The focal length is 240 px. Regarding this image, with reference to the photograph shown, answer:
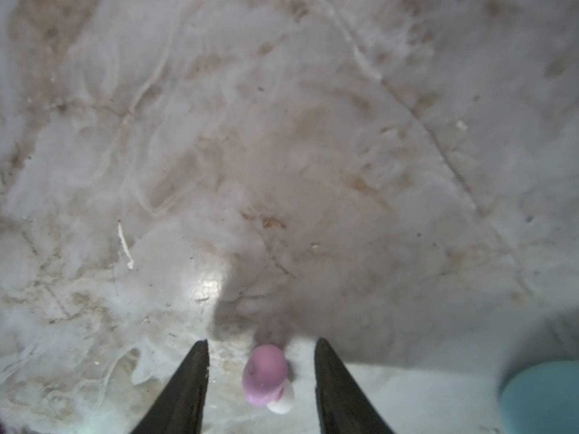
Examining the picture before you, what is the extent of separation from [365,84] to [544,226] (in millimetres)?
66

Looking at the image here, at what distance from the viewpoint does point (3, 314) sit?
0.10 m

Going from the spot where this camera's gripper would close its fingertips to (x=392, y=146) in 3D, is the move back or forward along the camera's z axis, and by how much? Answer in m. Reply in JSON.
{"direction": "back", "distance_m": 0.018}

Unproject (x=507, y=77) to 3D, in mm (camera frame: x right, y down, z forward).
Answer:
(56, -34, 71)

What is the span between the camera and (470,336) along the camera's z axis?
9.3 cm

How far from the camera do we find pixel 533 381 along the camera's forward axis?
89 mm

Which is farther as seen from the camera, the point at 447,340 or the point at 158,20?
the point at 447,340

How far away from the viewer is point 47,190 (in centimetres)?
8.5

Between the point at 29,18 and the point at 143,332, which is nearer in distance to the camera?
the point at 29,18

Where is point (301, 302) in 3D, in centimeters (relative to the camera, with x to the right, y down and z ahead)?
(0.4, 3.0, 9.3)

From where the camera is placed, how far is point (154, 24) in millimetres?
69

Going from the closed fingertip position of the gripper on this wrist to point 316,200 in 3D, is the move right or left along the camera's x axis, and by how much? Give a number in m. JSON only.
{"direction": "right", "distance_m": 0.021}

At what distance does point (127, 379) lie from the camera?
11.0cm

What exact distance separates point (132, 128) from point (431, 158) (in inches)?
3.78

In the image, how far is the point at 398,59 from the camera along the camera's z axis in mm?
70

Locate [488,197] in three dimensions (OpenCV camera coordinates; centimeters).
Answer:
(5.8, -0.5, 8.0)

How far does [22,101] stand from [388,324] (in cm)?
15.2

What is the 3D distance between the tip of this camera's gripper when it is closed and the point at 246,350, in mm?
10

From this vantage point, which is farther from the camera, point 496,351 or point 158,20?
point 496,351

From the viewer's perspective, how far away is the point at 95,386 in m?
0.11

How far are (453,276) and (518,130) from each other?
1.71 inches

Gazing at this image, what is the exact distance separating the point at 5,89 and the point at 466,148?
6.04 inches

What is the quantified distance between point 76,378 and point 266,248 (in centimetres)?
12.3

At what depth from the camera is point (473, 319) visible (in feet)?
0.30

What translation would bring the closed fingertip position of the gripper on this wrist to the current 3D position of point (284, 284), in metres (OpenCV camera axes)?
(0.010, -0.026, -0.003)
